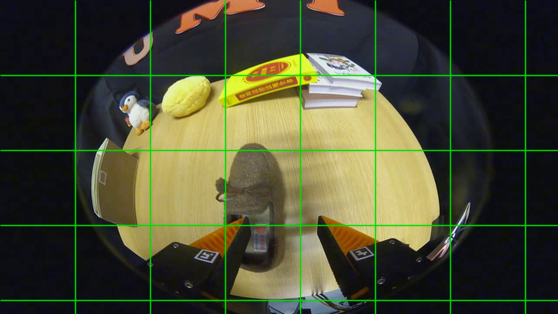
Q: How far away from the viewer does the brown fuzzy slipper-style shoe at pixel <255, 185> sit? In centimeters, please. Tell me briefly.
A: It's about 17.9 cm away.
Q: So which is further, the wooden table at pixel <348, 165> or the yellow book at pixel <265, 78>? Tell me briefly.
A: The farther one is the yellow book.
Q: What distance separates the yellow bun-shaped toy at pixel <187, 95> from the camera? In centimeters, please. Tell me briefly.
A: About 28.6 cm.
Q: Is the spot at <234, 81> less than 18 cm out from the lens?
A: No.
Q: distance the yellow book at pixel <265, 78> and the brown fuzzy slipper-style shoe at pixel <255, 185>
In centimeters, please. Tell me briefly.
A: About 29.9 cm, straight-line.
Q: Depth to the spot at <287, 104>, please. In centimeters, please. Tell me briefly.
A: I'd say 33.8 cm.
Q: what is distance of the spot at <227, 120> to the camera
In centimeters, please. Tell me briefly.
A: It's roughly 32.8 cm from the lens.
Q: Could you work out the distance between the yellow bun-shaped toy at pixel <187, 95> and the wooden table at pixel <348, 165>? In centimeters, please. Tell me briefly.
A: About 44.8 cm apart.
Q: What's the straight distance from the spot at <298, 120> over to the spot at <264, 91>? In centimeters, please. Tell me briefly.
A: I get 12.3 cm.
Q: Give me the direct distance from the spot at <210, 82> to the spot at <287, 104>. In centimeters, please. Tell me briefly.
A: Just about 46.2 cm.
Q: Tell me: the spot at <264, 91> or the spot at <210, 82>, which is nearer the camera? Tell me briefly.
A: The spot at <264, 91>, by the look of it.
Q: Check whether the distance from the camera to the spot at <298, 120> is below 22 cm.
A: No.
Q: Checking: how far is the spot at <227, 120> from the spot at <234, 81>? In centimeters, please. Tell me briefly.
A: They're about 16.3 cm apart.
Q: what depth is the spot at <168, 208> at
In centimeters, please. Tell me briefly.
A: The spot at <168, 208> sits about 23.4 cm away.
